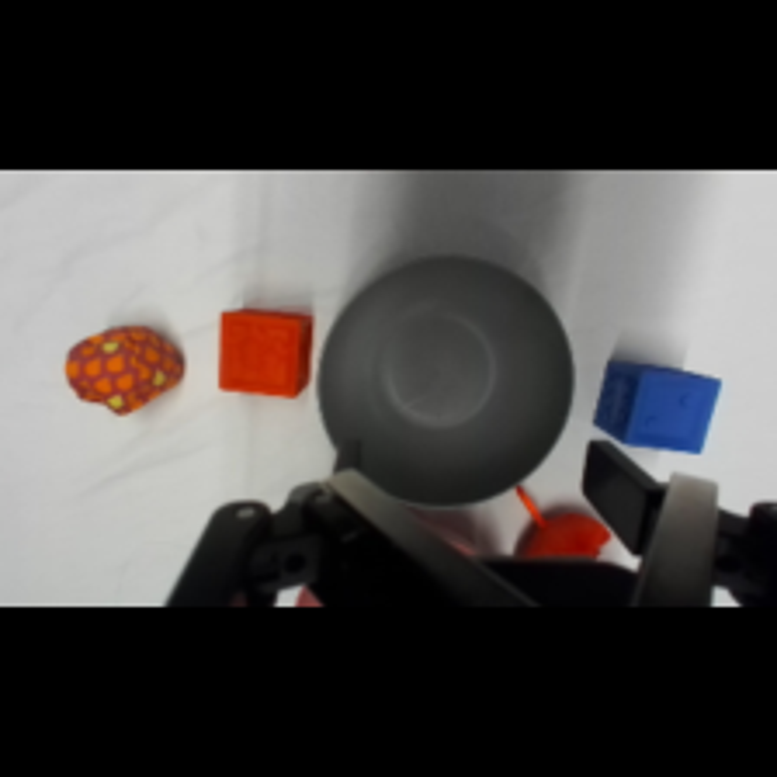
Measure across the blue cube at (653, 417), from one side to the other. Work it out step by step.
Actual size ≈ 5.6 cm
Edges: (648, 446), (664, 367)
Size in the image = sqrt((664 - 648)^2 + (446 - 367)^2) = 81 px
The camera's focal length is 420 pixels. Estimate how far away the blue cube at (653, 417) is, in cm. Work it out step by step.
Depth = focal length * actual size / size in the image = 420 * 5.6 / 81 = 29.0 cm
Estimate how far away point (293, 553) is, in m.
0.102
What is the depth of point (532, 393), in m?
0.313
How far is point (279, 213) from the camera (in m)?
0.319
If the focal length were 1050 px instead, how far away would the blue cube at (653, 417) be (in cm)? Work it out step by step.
Depth = focal length * actual size / size in the image = 1050 * 5.6 / 81 = 72.6 cm
